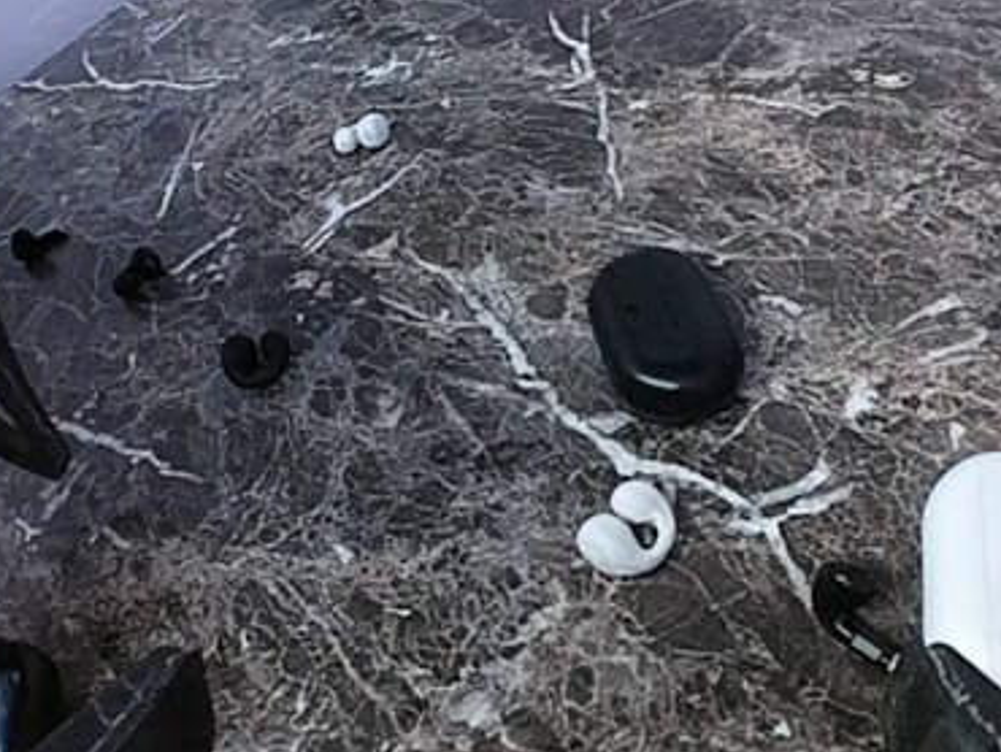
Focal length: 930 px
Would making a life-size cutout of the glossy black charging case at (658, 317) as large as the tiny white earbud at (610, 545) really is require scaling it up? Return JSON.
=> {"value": "no"}
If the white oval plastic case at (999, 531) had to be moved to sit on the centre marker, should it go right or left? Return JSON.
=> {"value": "left"}
